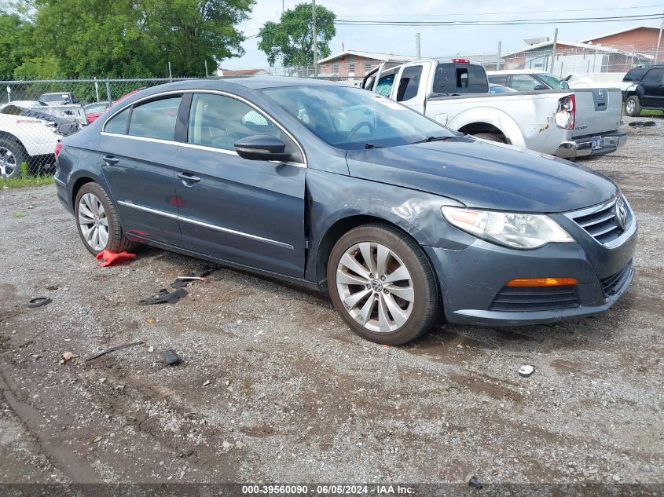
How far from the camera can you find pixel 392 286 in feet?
11.2

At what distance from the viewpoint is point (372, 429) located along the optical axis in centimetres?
272

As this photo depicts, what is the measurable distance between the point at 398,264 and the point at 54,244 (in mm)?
4393

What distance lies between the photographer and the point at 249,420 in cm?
284

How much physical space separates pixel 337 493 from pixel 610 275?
6.66 feet

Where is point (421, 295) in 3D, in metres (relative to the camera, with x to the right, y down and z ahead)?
(0.52, 0.27, 3.27)

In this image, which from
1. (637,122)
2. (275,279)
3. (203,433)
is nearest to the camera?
(203,433)

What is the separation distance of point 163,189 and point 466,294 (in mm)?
2584

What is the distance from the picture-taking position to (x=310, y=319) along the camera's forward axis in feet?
13.1

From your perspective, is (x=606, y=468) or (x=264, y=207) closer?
(x=606, y=468)

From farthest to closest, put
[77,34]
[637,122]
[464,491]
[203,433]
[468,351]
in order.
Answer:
1. [77,34]
2. [637,122]
3. [468,351]
4. [203,433]
5. [464,491]

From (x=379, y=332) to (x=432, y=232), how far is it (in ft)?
2.48

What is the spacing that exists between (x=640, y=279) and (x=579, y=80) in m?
21.7

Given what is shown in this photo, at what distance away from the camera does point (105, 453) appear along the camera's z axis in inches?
103

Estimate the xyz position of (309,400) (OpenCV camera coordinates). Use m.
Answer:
(-0.12, 0.81, 3.00)

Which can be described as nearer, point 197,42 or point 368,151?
point 368,151

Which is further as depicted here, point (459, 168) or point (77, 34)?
point (77, 34)

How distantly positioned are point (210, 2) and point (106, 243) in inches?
1908

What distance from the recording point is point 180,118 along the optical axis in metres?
4.46

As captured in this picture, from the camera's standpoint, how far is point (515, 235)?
10.0 ft

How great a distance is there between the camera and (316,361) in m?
3.40

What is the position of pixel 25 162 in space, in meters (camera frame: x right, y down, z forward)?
(-5.65, -1.58, 10.39)

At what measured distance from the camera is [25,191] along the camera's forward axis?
31.5 ft
